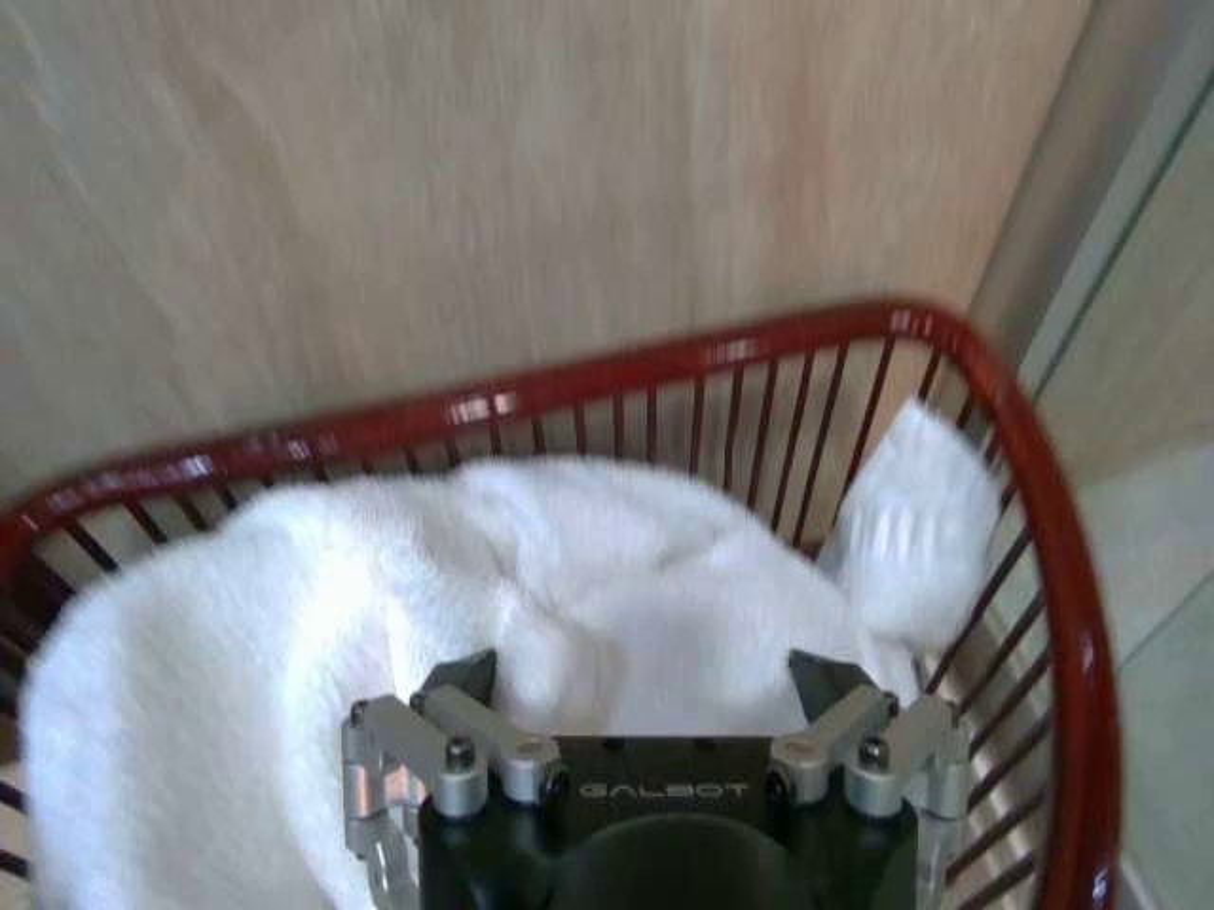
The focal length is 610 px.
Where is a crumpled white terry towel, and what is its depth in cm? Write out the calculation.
Location: (570, 607)
Endpoints: (21, 741), (970, 609)
Size in pixels = sqrt((970 - 21)^2 + (741 - 609)^2) = 958 px
Real size ≈ 34.5 cm
Depth = focal length * real size / size in pixels = 610 * 34.5 / 958 = 22.0 cm
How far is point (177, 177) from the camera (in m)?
0.202
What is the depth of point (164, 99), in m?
0.188
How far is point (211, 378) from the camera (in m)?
0.249
